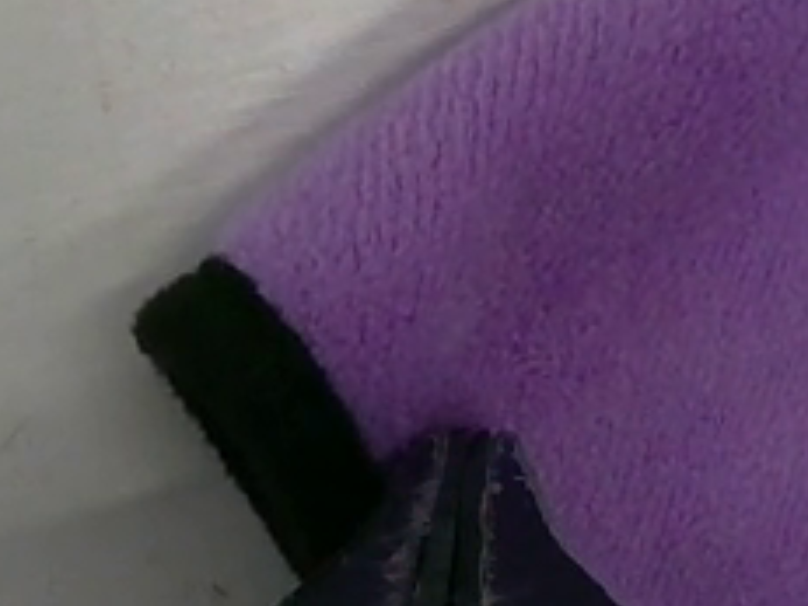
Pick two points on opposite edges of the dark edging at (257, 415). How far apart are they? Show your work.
Real span ≈ 1.3 cm
Edges: (216, 445), (322, 371)
Span in the image = √((322 − 216)² + (445 − 371)²) = 129 px
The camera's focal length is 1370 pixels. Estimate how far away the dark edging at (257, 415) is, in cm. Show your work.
Depth = focal length × real span / span in the image = 1370 × 1.3 / 129 = 13.8 cm
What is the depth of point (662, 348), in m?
0.166
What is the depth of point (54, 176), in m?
0.135
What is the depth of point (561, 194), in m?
0.156
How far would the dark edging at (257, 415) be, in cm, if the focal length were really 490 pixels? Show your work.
Depth = focal length × real span / span in the image = 490 × 1.3 / 129 = 4.9 cm
